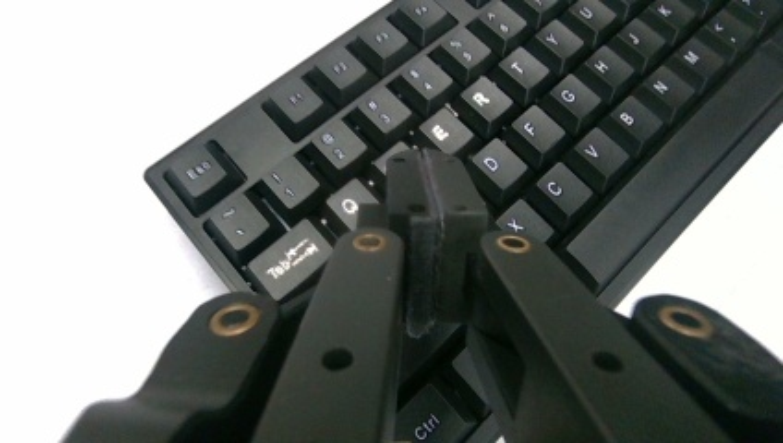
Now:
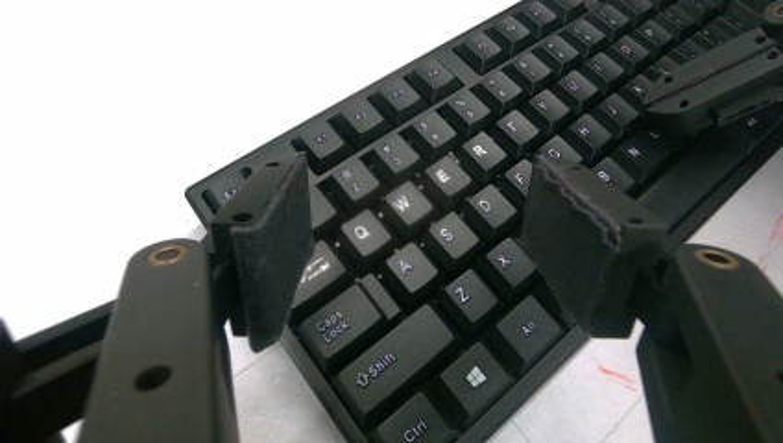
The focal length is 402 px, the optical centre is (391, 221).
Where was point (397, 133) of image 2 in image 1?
[384, 86]
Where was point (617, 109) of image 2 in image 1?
[639, 38]
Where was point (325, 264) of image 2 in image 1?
[312, 247]
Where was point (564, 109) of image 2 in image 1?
[577, 43]
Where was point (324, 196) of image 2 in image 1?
[304, 167]
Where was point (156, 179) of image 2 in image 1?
[115, 161]
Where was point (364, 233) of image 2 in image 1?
[353, 207]
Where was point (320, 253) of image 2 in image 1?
[305, 234]
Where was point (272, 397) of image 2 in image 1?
hidden
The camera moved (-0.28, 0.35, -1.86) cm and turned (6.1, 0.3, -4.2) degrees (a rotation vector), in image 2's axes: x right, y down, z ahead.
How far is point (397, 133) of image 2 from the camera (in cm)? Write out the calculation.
Match in image 1: (384, 86)
Lens distortion: small
Corrected for the turn = (384, 86) rotated by (-6.1, -0.3, 4.2) degrees = (390, 132)
Disparity in x = 390 − 397 = -7 px, too small to triangulate
Depth ≈ 15.7 cm
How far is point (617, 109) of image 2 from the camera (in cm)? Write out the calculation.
Match in image 1: (639, 38)
Lens distortion: small
Corrected for the turn = (639, 38) rotated by (-6.1, -0.3, 4.2) degrees = (637, 105)
Disparity in x = 637 − 617 = 20 px
Pixels from centre = 637 − 391 = 246 px
Depth = (focal length × move right − pixels from centre × move ahead) ÷ disparity = (402 × (-0.28) − 246 × (-1.86)) ÷ 20 = (-112.56 − (-457.56)) ÷ 20 = 345 ÷ 20 = 17.2 cm
